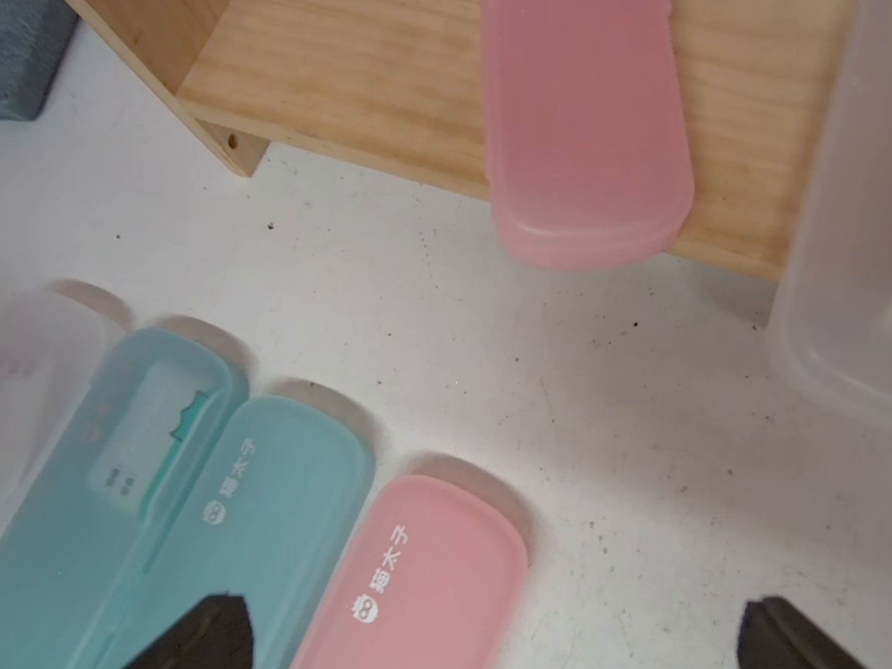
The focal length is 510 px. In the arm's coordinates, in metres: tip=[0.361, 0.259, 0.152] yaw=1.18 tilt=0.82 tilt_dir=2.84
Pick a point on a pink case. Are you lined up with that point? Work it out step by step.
Pink case: pixel (591, 179)
Going straight down, the gripper lands at: (537, 576)
Error right in the image: about 0.025 m
Error up in the image: about 0.130 m
Image right, in the arm's axes = (cos(yaw), sin(yaw)) = (cos(1.18), sin(1.18)) = (0.381, 0.925)
Image up, in the arm's axes = (-sin(yaw), cos(yaw)) = (-0.925, 0.381)
Move = error right * image right + error up * image up = 0.025 * (0.381, 0.925) + 0.130 * (-0.925, 0.381) = (-0.111, 0.073) m
New position = tip + move = (0.361, 0.259) + (-0.111, 0.073) = (0.250, 0.332) m
Length of the move = sqrt((-0.111)^2 + 0.073^2) = 0.133 m
Lined up (within 0.02 m)? 0.133 >= 0.02, so no
